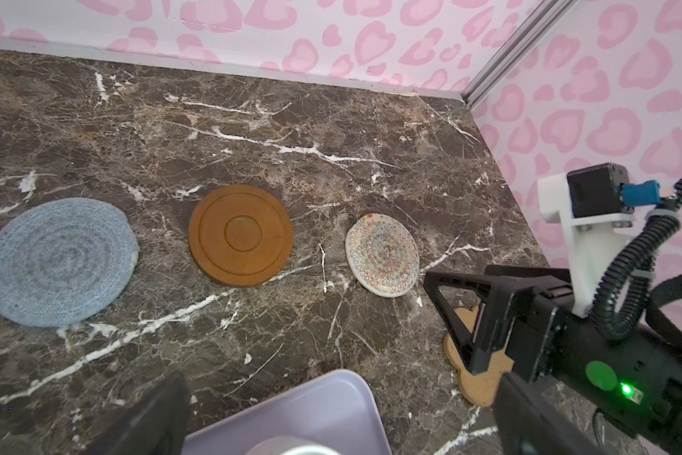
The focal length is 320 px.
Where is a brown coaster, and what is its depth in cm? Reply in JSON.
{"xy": [241, 231], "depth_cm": 34.6}
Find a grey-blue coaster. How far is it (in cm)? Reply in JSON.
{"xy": [61, 259], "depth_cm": 27.3}
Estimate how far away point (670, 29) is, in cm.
45.2
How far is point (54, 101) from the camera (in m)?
0.34
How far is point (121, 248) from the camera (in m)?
0.29
